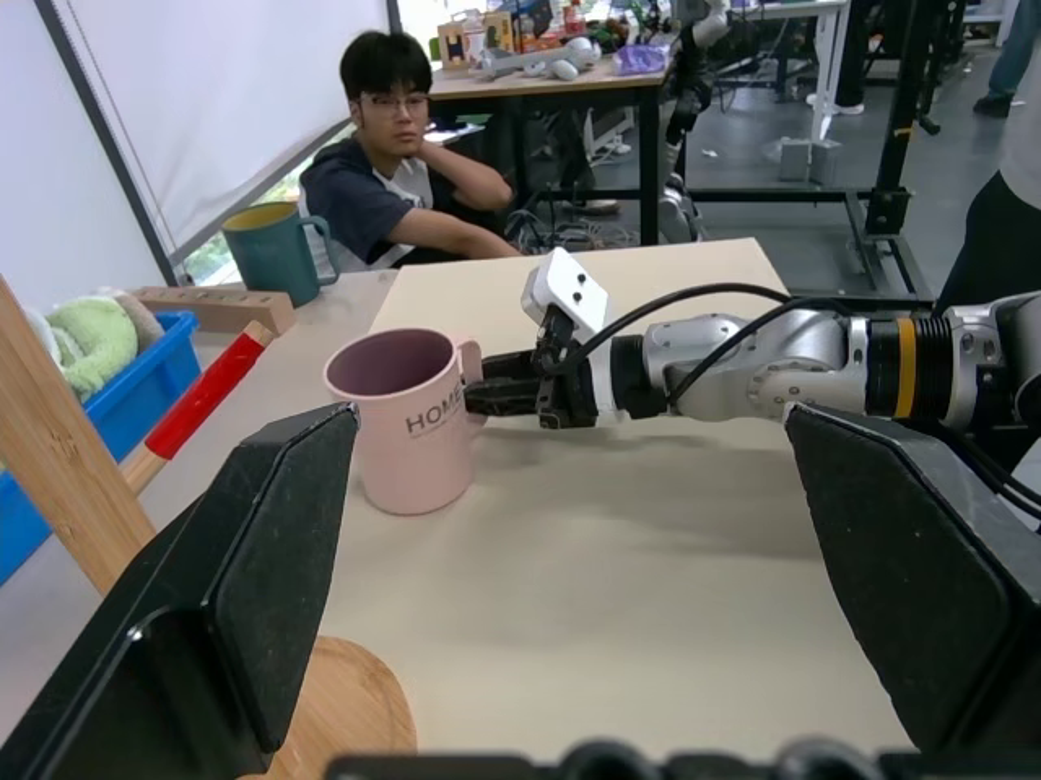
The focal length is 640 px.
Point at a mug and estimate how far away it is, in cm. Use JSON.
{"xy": [407, 462], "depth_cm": 40.7}
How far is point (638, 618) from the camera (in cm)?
34.0
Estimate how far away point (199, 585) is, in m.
0.060
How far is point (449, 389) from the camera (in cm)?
40.2
